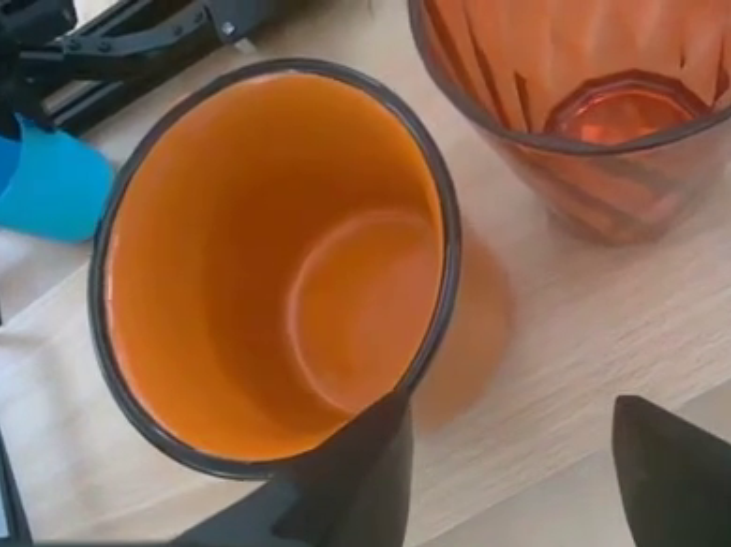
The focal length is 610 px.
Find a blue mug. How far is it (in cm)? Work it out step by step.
Pixel: (30, 184)
Opposite edges: (8, 228), (33, 126)
Span in pixels = √((33 - 8)² + (228 - 126)²) = 105 px
Actual span ≈ 7.2 cm
Distance from the camera = focal length × actual span / span in pixels = 610 × 7.2 / 105 = 41.8 cm
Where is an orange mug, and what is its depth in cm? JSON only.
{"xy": [285, 289], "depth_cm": 23.9}
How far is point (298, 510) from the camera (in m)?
0.068
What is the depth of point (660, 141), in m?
0.114
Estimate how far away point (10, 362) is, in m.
0.311
